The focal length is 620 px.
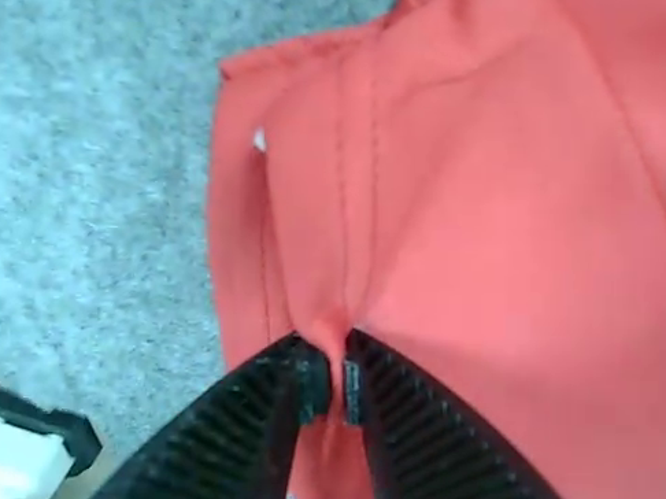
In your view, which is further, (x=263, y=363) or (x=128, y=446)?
(x=128, y=446)

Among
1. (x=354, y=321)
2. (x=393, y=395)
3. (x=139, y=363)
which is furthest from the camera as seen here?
(x=139, y=363)

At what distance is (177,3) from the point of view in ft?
0.370

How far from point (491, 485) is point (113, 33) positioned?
10.0 centimetres

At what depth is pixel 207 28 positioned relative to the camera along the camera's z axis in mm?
114

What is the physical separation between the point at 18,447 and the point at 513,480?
128 mm

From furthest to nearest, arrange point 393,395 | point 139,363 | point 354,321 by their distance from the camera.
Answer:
1. point 139,363
2. point 354,321
3. point 393,395

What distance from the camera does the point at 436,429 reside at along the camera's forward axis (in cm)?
9.6

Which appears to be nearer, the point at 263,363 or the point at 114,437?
the point at 263,363

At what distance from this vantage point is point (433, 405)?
10.1 cm

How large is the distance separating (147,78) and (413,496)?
0.288ft

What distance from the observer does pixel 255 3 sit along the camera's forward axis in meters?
0.111

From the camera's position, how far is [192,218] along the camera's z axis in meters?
0.133

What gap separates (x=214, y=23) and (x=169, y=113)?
0.019 m

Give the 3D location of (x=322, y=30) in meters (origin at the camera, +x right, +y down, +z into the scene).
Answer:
(-0.002, -0.039, 0.112)

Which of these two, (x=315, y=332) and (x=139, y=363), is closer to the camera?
(x=315, y=332)

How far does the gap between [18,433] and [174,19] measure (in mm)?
112

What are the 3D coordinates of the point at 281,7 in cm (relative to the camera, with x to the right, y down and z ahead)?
(-0.9, -4.2, 11.1)

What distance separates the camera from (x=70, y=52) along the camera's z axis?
119 mm

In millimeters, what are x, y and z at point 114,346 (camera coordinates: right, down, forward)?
(-52, 23, 151)

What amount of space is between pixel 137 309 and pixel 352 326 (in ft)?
0.171

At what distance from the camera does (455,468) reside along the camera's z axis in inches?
3.50

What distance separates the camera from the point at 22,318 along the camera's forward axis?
150 millimetres
